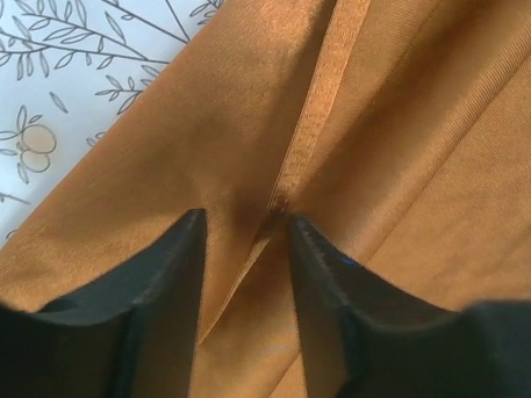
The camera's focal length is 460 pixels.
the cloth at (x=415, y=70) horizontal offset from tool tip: right by 5.0 cm
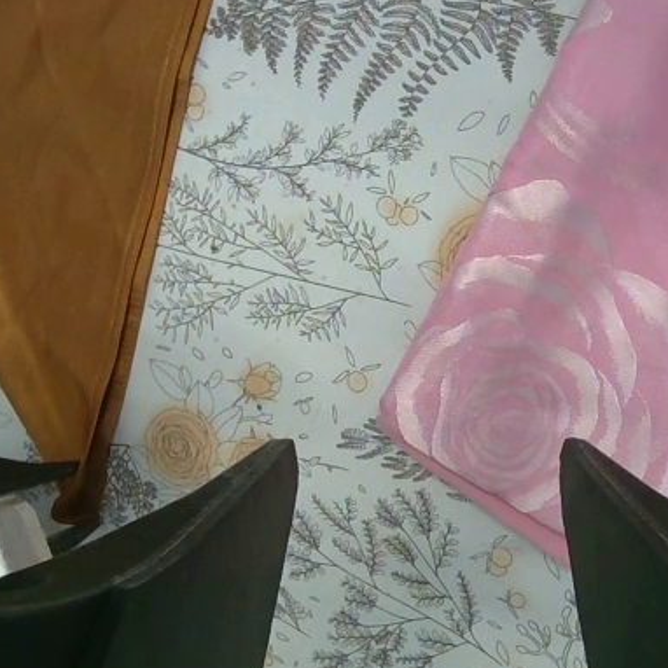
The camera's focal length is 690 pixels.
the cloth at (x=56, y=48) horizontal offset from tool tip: left by 17.8 cm
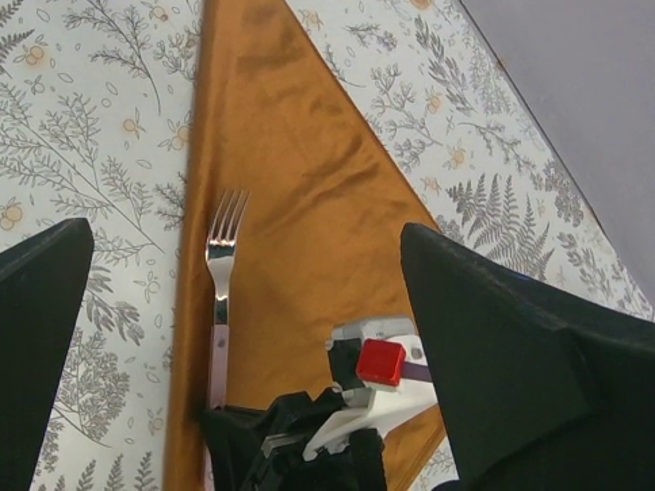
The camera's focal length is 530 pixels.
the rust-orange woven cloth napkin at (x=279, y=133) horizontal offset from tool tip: right by 2.4 cm
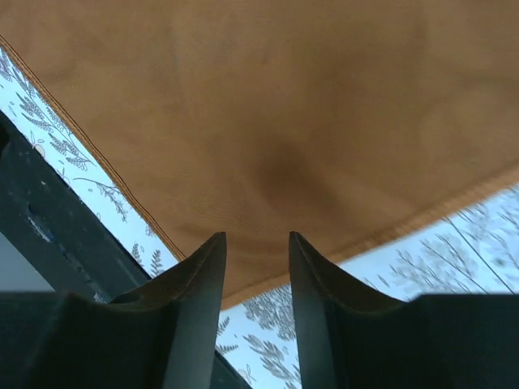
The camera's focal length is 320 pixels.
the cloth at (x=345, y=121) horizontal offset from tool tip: right by 4.2 cm
